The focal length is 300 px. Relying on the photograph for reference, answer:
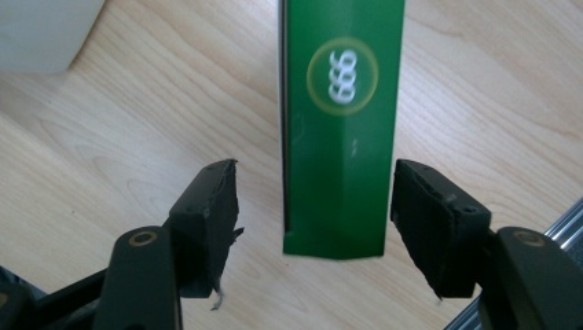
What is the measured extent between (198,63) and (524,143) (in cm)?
23.6

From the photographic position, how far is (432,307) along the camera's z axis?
0.792ft

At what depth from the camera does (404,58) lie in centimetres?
20.0

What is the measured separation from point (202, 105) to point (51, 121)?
112 mm

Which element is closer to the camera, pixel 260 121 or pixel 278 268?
pixel 260 121

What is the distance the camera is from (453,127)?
21.0 centimetres

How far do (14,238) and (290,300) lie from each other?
0.225 m

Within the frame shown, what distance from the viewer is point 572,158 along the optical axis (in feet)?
0.700

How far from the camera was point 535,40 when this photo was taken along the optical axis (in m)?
0.197

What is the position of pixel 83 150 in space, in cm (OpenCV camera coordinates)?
(-15.3, -1.0, 21.9)

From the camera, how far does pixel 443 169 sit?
0.710ft

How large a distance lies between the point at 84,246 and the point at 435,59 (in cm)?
29.7

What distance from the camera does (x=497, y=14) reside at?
0.194 meters

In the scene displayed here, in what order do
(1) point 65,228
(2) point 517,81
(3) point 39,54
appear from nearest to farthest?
(3) point 39,54, (2) point 517,81, (1) point 65,228

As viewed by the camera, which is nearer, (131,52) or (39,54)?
(39,54)

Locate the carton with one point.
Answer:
[340,138]

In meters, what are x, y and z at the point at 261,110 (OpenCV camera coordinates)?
(-0.020, -0.038, 0.210)

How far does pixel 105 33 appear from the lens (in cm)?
20.0
